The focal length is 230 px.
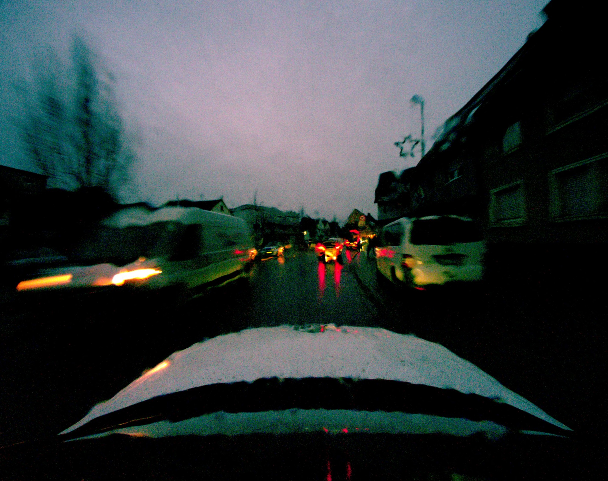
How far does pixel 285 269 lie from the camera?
39.7 ft

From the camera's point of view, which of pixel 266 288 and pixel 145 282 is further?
pixel 266 288

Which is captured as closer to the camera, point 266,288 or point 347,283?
point 266,288

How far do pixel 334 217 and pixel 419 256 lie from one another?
42625 mm

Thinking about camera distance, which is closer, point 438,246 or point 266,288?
point 438,246

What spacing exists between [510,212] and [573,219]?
113 inches

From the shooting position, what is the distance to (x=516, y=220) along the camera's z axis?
9.54m

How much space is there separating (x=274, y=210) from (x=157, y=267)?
57733 mm

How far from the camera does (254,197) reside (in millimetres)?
21170

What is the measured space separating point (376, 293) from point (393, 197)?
27.4 metres

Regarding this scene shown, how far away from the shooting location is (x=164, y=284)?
13.8 feet

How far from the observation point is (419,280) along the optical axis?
4898 mm

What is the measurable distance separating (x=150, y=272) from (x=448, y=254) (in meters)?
5.96

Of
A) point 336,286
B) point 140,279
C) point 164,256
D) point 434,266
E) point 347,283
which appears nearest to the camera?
point 140,279

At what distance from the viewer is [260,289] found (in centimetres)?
714

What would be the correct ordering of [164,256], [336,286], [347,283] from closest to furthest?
1. [164,256]
2. [336,286]
3. [347,283]

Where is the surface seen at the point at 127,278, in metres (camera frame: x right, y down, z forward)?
(-3.17, 0.68, 3.99)

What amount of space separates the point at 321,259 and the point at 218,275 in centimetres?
1202

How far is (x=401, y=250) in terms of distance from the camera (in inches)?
204

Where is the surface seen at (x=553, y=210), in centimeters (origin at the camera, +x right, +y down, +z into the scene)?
(834, -97, 774)

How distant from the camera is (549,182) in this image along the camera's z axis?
7.81 m

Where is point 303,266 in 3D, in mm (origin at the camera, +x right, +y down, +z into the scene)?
(-268, 1603, 13453)

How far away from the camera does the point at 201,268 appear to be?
5345 millimetres
